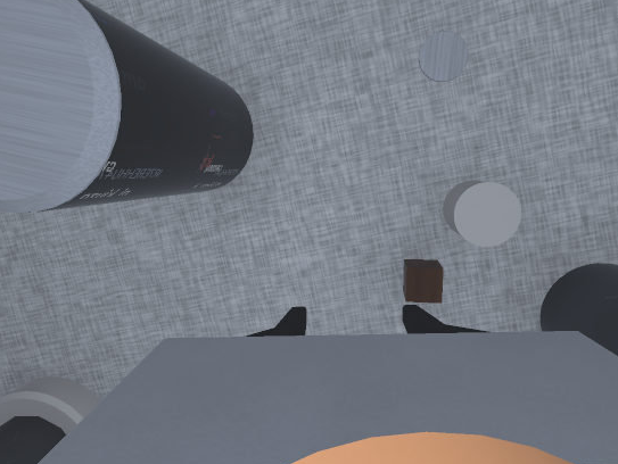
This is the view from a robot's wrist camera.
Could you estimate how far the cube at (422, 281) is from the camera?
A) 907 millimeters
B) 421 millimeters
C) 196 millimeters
C
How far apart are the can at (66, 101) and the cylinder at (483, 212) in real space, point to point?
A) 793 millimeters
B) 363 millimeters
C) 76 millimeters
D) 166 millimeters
D
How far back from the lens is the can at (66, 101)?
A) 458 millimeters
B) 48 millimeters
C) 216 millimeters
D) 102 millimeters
D
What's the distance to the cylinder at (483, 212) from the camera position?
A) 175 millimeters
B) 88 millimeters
A
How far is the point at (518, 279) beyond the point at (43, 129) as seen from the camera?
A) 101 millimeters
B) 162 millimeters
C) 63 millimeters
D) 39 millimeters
A
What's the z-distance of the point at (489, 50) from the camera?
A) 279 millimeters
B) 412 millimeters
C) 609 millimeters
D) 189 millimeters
D
